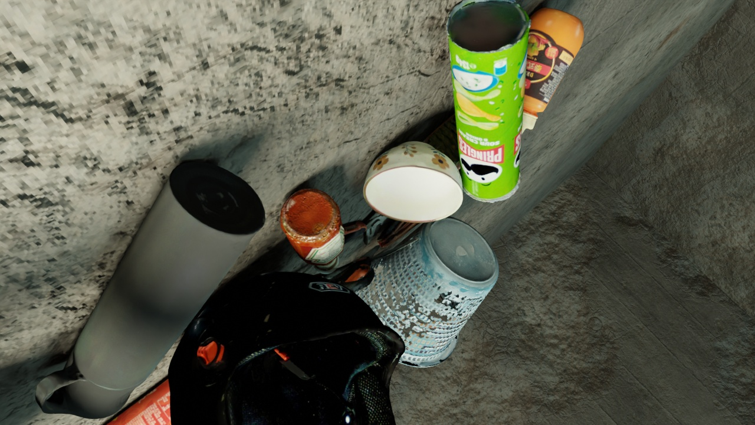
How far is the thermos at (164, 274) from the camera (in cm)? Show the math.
Edge pixels: (232, 173), (79, 417)
Actual span across the view ≈ 21.3 cm
Span in pixels = sqrt((232 - 79)^2 + (417 - 173)^2) = 288 px
Focal length ≈ 540 px
Depth = focal length * actual span / span in pixels = 540 * 21.3 / 288 = 39.9 cm
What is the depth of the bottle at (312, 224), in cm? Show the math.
Edge pixels: (318, 189), (318, 268)
Actual span across the view ≈ 8.9 cm
Span in pixels = 268 - 189 = 79 px
Depth = focal length * actual span / span in pixels = 540 * 8.9 / 79 = 60.8 cm
